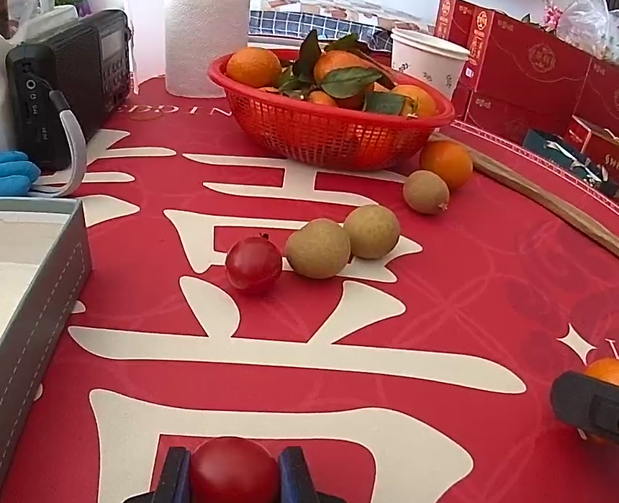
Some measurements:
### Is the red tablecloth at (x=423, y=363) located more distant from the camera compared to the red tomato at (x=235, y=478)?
yes

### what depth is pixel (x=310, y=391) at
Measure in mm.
That's 149 millimeters.

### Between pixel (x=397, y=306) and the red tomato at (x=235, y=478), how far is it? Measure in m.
About 0.116 meters, straight-line.

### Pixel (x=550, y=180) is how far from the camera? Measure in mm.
About 382 millimeters from the camera.

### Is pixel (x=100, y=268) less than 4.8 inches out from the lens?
no

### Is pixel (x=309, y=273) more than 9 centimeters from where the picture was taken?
yes

